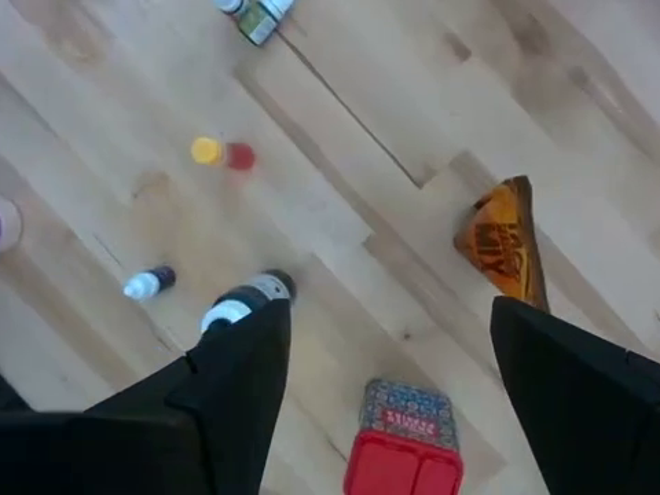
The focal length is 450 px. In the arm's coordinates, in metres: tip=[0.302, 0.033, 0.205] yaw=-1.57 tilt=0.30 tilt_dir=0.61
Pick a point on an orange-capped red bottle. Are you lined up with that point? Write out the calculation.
Orange-capped red bottle: at (220, 153)
Going straight down, the gripper lands at: (426, 235)
Gap right in the image ~ -0.123 m
Gap up in the image ~ 0.054 m
Image right, in the arm's axes = (cos(yaw), sin(yaw)) = (cos(-1.57), sin(-1.57)) = (0.001, -1.000)
Image up, in the arm's axes = (-sin(yaw), cos(yaw)) = (1.000, 0.001)
Move = gap right * image right + gap up * image up = -0.123 * (0.001, -1.000) + 0.054 * (1.000, 0.001) = (0.054, 0.123) m
New position = tip + move = (0.302, 0.033) + (0.054, 0.123) = (0.356, 0.156) m
Distance to move = sqrt(0.054**2 + 0.123**2) = 0.134 m
Lined up (within 0.02 m)? 0.134 >= 0.02, so no
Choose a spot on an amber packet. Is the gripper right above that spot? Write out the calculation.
Amber packet: at (503, 241)
Going straight down, the gripper lands at: (426, 235)
Gap right in the image ~ 0.045 m
Gap up in the image ~ 0.004 m
Image right, in the arm's axes = (cos(yaw), sin(yaw)) = (cos(-1.57), sin(-1.57)) = (0.001, -1.000)
Image up, in the arm's axes = (-sin(yaw), cos(yaw)) = (1.000, 0.001)
Move = gap right * image right + gap up * image up = 0.045 * (0.001, -1.000) + 0.004 * (1.000, 0.001) = (0.004, -0.045) m
New position = tip + move = (0.302, 0.033) + (0.004, -0.045) = (0.306, -0.012) m
Distance to move = sqrt(0.004**2 + (-0.045)**2) = 0.045 m
Lined up (within 0.02 m)? 0.045 >= 0.02, so no
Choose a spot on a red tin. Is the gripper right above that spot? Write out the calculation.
Red tin: at (395, 443)
Going straight down, the gripper lands at: (426, 235)
Gap right in the image ~ -0.013 m
Gap up in the image ~ -0.114 m
Image right, in the arm's axes = (cos(yaw), sin(yaw)) = (cos(-1.57), sin(-1.57)) = (0.001, -1.000)
Image up, in the arm's axes = (-sin(yaw), cos(yaw)) = (1.000, 0.001)
Move = gap right * image right + gap up * image up = -0.013 * (0.001, -1.000) + (-0.114) * (1.000, 0.001) = (-0.114, 0.013) m
New position = tip + move = (0.302, 0.033) + (-0.114, 0.013) = (0.188, 0.046) m
Distance to move = sqrt((-0.114)**2 + 0.013**2) = 0.115 m
Lined up (within 0.02 m)? 0.115 >= 0.02, so no
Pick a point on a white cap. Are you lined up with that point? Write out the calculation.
White cap: at (151, 281)
Going straight down, the gripper lands at: (426, 235)
Gap right in the image ~ -0.190 m
Gap up in the image ~ -0.033 m
Image right, in the arm's axes = (cos(yaw), sin(yaw)) = (cos(-1.57), sin(-1.57)) = (0.001, -1.000)
Image up, in the arm's axes = (-sin(yaw), cos(yaw)) = (1.000, 0.001)
Move = gap right * image right + gap up * image up = -0.190 * (0.001, -1.000) + (-0.033) * (1.000, 0.001) = (-0.033, 0.190) m
New position = tip + move = (0.302, 0.033) + (-0.033, 0.190) = (0.269, 0.223) m
Distance to move = sqrt((-0.033)**2 + 0.190**2) = 0.193 m
Lined up (within 0.02 m)? 0.193 >= 0.02, so no
